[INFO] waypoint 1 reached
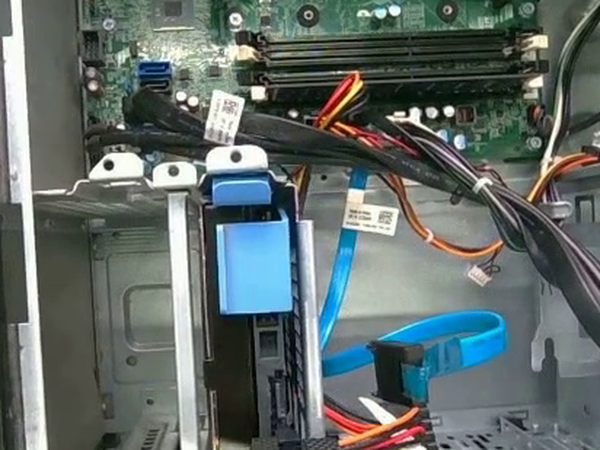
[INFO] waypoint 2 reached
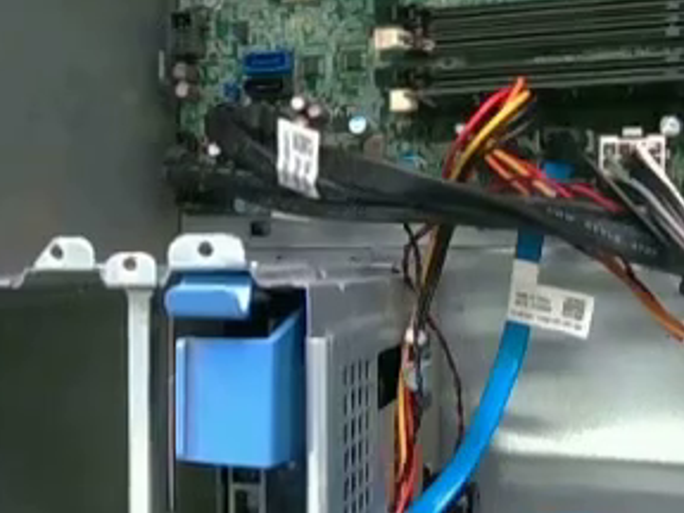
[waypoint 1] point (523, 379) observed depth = 34 cm
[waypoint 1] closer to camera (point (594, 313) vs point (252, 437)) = Point (252, 437)
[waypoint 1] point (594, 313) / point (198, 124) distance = 16 cm
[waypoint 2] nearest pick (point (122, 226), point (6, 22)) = Point (6, 22)
